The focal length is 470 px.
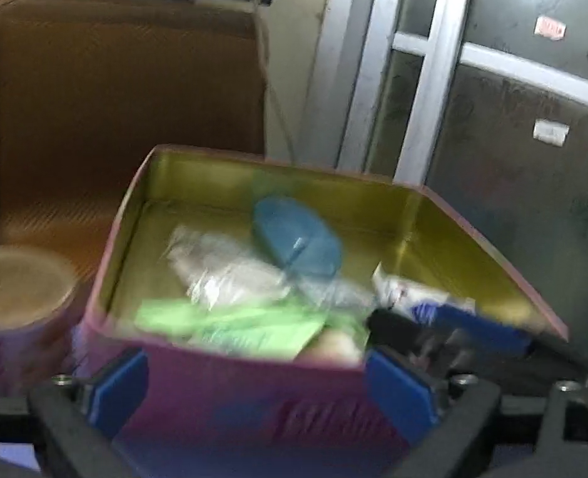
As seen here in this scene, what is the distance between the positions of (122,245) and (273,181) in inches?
8.17

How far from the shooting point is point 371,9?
23.11 inches

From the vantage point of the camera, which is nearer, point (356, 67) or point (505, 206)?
point (505, 206)

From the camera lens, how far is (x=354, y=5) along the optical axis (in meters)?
0.570

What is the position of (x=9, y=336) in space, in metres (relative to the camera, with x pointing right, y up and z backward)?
(-0.143, -0.049, -0.199)

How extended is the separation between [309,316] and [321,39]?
1.489 feet

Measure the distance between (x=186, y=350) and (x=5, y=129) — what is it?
0.963 feet

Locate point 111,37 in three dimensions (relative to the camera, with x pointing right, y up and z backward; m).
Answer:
(-0.168, 0.190, -0.381)

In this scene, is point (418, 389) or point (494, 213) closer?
point (418, 389)

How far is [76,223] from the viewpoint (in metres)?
0.417

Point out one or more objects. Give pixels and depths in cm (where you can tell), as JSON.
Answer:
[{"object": "pink tin", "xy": [246, 405], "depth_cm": 20.7}, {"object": "translucent blue glasses case", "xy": [296, 243]}, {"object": "round cardboard tub", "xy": [9, 299], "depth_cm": 21.4}]

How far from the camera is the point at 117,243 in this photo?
27.7 cm

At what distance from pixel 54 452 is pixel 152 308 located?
240 millimetres

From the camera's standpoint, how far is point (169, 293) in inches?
13.19

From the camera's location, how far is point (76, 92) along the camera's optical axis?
37.7cm

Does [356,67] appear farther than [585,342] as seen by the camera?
Yes

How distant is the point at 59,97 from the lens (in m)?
0.366

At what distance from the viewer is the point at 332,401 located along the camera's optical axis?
21.3cm
